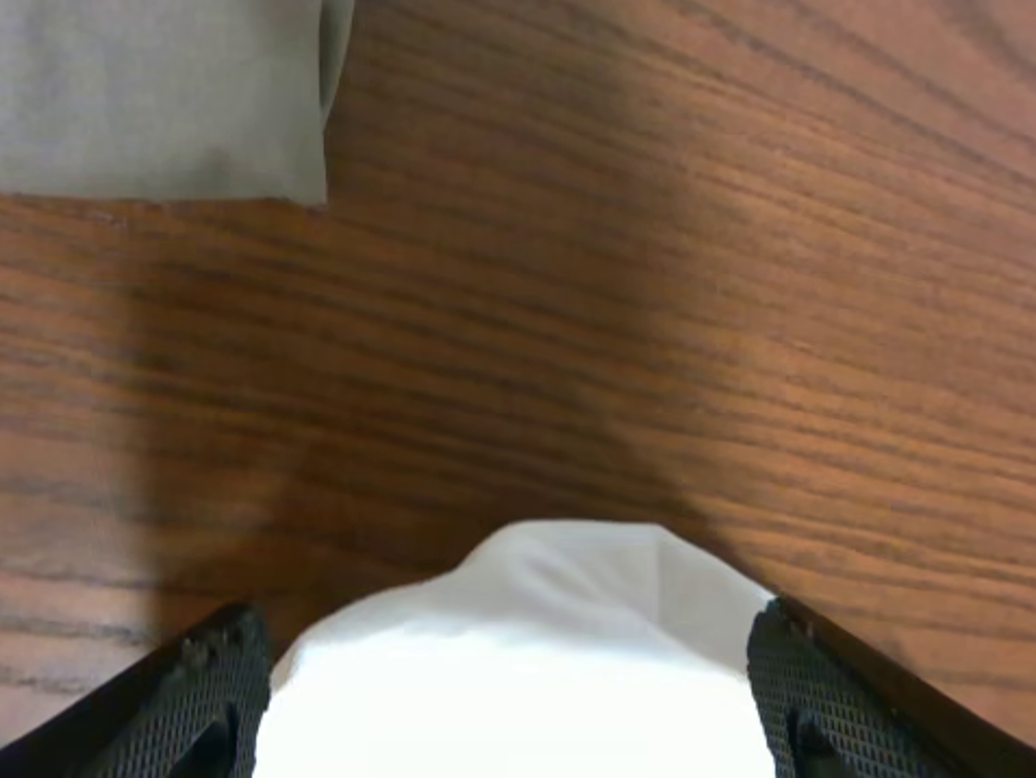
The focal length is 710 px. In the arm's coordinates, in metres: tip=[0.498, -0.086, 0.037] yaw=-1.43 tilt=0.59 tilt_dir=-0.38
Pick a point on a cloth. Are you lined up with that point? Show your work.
Cloth: at (544, 666)
Going straight down, the gripper lands at: (440, 575)
Gap right in the image ≈ 0.020 m
Gap up in the image ≈ -0.018 m
Image right, in the arm's axes = (cos(yaw), sin(yaw)) = (cos(-1.43), sin(-1.43)) = (0.140, -0.990)
Image up, in the arm's axes = (-sin(yaw), cos(yaw)) = (0.990, 0.140)
Move = gap right × image right + gap up × image up = 0.020 × (0.140, -0.990) + (-0.018) × (0.990, 0.140) = (-0.015, -0.022) m
Goal = tip + move = (0.498, -0.086) + (-0.015, -0.022) = (0.483, -0.108) m
Distance to move = √((-0.015)² + (-0.022)²) = 0.027 m
Lined up (within 0.02 m)? 0.027 ≥ 0.02, so no
